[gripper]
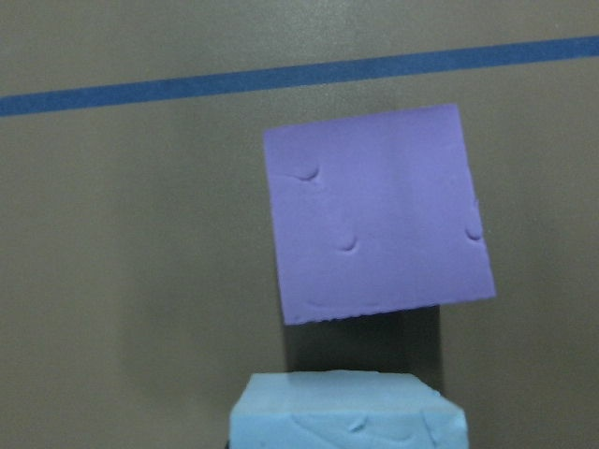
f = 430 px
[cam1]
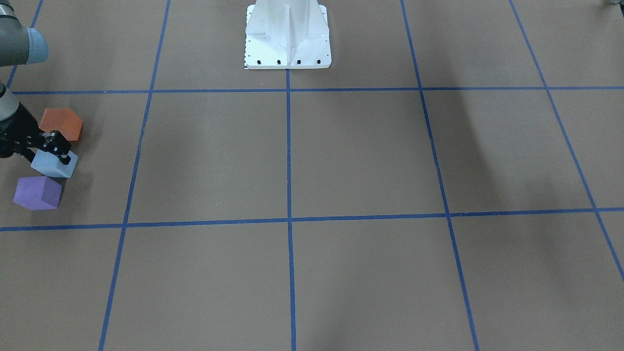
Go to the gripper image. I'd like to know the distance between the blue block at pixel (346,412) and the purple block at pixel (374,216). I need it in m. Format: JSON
{"estimate_m": 0.055}

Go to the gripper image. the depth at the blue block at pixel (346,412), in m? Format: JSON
{"estimate_m": 0.119}

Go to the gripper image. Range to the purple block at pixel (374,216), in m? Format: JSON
{"estimate_m": 0.127}

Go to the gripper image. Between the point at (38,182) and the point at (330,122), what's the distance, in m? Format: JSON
{"estimate_m": 0.145}

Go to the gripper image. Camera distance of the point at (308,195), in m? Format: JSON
{"estimate_m": 0.129}

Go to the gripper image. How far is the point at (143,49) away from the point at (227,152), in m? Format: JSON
{"estimate_m": 0.066}

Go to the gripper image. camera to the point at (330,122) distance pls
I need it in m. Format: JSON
{"estimate_m": 0.133}

